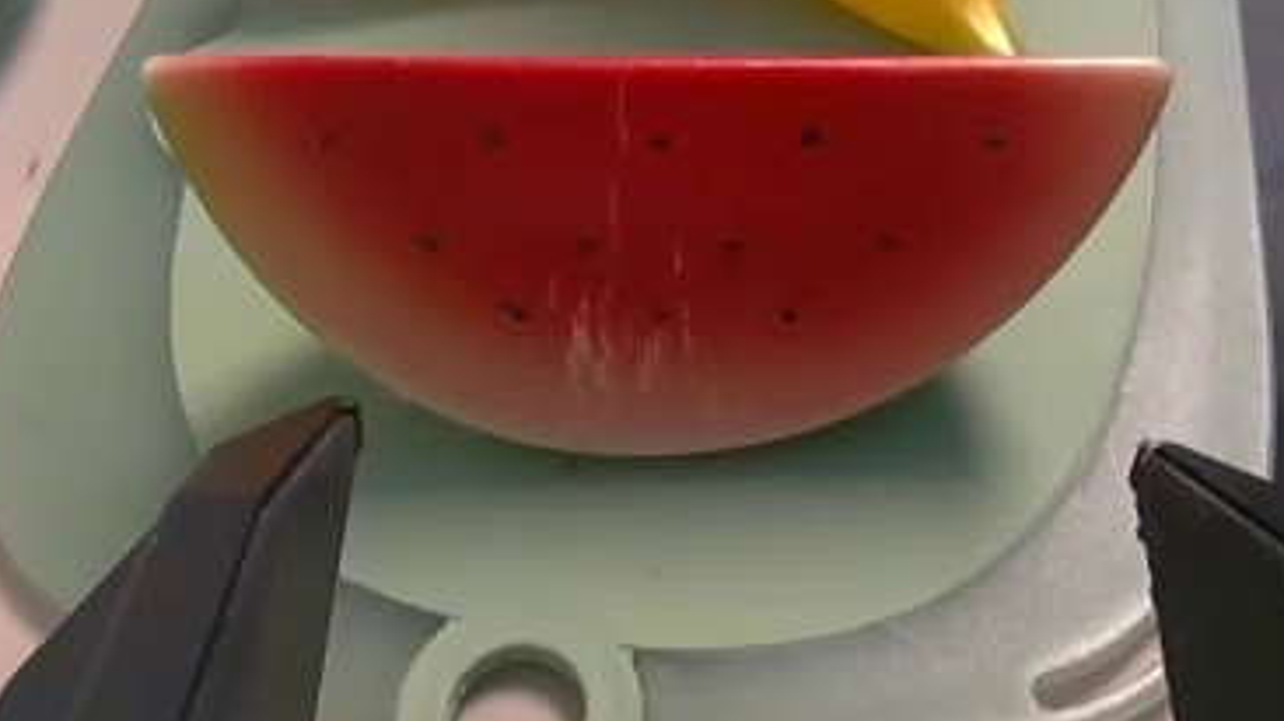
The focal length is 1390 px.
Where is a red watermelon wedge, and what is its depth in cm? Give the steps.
Pixel: (589, 253)
Edge pixels: (239, 255), (1068, 255)
Size in pixels = 1068 - 239 = 829 px
Real size ≈ 11.0 cm
Depth = focal length × real size / size in pixels = 1390 × 11.0 / 829 = 18.4 cm
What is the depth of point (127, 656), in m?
0.088
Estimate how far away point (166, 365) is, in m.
0.232
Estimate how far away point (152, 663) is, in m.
0.087
